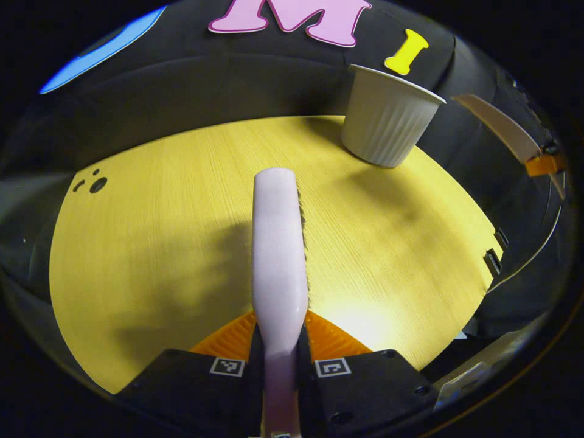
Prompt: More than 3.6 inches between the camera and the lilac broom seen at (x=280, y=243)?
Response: Yes

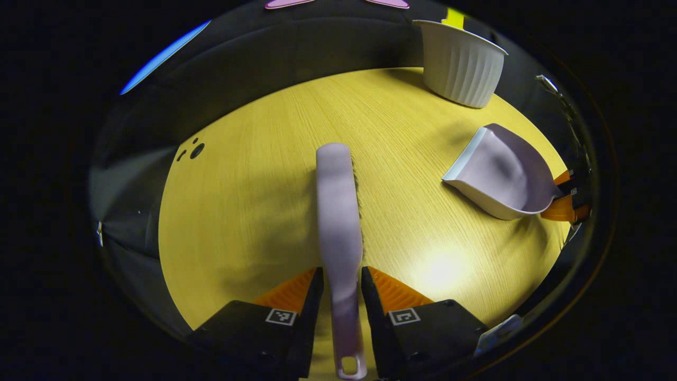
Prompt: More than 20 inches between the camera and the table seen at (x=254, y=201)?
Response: No

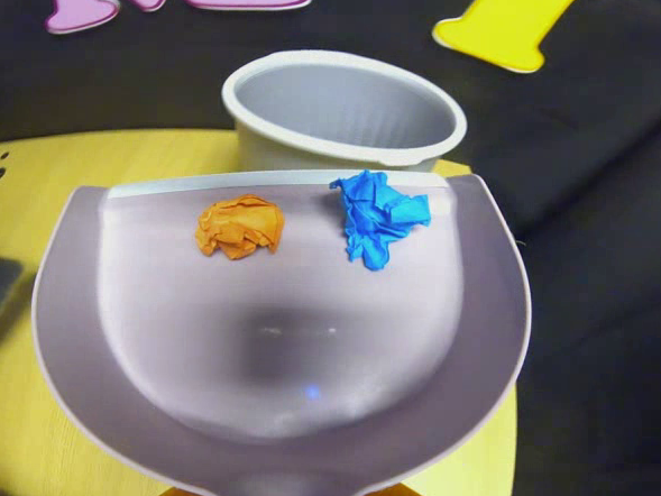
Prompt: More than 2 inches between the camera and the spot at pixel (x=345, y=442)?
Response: Yes

